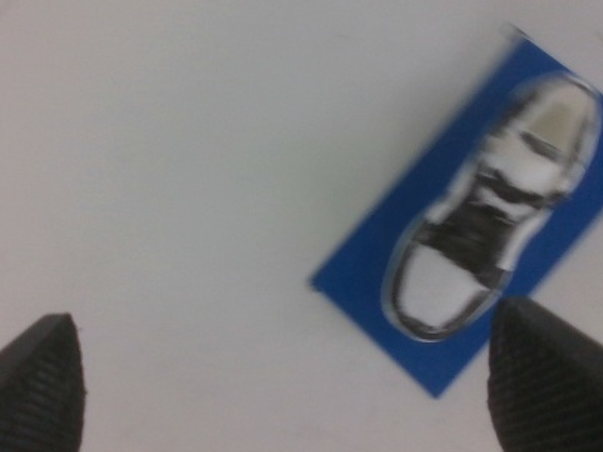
Q: Do you know how wide the shoe is? Answer in centimetres.
A: About 4.7 cm
Q: If you measured the shoe with a tape, what would you get along its longest side? Answer in centimetres.
A: About 15.5 cm
